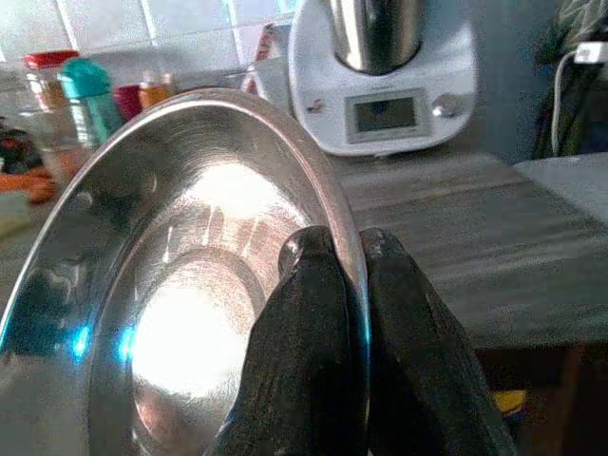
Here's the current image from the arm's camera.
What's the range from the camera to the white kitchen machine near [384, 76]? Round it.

60 cm.

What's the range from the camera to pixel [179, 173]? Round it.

16 cm.

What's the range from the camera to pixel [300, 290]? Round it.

7 cm.

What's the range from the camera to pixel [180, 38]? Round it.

85 cm.

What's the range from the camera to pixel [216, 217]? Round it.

15 cm.

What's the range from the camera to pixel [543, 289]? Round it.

27 cm.

